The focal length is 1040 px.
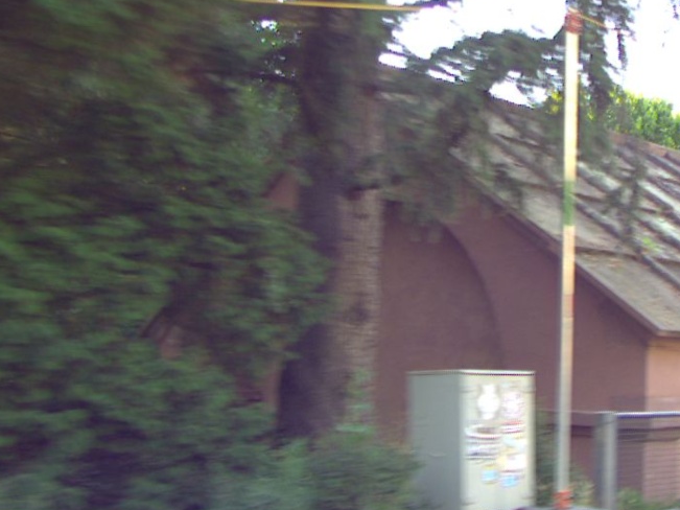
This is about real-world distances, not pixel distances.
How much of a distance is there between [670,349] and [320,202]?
12.5ft

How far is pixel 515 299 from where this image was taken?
11.1 meters

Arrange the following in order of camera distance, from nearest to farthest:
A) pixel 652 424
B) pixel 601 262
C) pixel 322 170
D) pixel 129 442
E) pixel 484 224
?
1. pixel 129 442
2. pixel 322 170
3. pixel 652 424
4. pixel 601 262
5. pixel 484 224

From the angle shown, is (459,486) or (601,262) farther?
(601,262)

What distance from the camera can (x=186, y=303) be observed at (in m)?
6.81

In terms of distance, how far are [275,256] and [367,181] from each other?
1.75 meters

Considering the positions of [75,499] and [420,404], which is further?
[420,404]

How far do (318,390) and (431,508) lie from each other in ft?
6.70

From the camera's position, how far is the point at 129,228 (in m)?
6.35

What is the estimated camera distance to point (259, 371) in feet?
24.4

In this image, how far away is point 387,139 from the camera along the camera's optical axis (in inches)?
254

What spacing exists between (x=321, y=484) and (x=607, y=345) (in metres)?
5.10

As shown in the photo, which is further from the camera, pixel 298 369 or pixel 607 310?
pixel 607 310

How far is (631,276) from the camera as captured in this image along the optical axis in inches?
408

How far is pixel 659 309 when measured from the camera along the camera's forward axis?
9.79 meters

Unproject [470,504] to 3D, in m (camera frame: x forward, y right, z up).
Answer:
(6.77, 0.87, -1.60)

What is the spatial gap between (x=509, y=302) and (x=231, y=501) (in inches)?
202

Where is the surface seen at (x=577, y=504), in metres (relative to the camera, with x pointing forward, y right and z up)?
(6.75, 1.58, -1.59)

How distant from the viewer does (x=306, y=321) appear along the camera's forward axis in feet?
29.3

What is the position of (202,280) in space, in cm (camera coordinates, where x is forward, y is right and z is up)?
(669, -88, -17)

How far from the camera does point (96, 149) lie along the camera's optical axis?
18.8 ft

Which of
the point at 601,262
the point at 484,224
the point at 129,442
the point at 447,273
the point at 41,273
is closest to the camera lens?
the point at 41,273

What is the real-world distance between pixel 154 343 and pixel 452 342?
6421 millimetres
